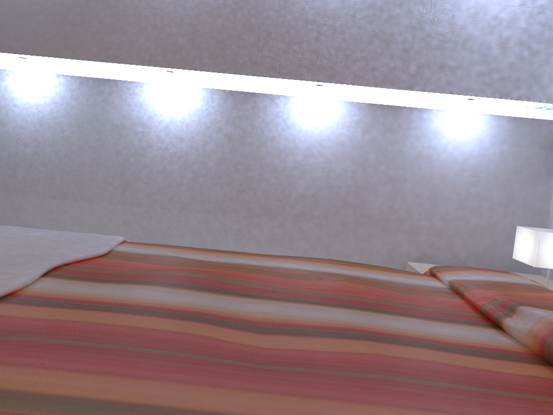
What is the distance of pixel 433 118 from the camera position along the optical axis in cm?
312

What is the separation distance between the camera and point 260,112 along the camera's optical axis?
315 centimetres

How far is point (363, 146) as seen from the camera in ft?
10.3

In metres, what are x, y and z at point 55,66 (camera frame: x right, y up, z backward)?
(-1.46, 0.93, -3.16)

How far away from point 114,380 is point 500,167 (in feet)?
9.83

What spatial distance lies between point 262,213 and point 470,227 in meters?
1.38

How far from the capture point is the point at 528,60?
2854 millimetres

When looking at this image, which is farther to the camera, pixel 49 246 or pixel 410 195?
pixel 410 195

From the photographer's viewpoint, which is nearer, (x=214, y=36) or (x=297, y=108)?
(x=214, y=36)

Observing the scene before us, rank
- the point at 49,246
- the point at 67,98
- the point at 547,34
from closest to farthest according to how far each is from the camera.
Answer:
the point at 49,246, the point at 547,34, the point at 67,98

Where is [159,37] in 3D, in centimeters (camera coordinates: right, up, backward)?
(-71, 103, -291)

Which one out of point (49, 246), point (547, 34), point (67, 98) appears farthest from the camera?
point (67, 98)

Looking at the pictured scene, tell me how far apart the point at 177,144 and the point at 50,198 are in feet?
3.09

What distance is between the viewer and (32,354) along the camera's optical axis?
78 centimetres

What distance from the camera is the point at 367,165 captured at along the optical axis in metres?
3.15

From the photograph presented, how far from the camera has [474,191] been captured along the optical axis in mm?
3147

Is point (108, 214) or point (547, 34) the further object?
point (108, 214)

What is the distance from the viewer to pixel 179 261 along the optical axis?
161 centimetres

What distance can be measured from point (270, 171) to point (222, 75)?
27.0 inches

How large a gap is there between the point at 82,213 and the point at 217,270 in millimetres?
2057

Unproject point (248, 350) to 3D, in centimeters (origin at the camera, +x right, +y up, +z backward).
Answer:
(-5, -27, -92)

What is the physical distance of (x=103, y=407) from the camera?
0.65 m

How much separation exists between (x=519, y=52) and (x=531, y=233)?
1208 millimetres
